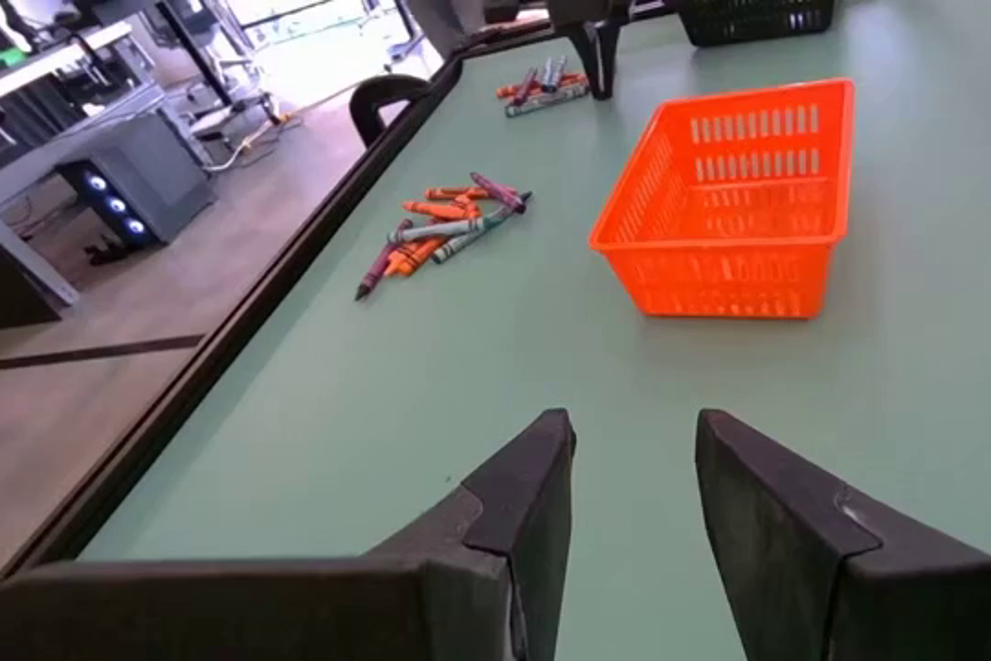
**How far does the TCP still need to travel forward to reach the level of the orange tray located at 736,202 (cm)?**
Approx. 28.5 cm.

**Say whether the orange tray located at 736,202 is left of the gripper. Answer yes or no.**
No.

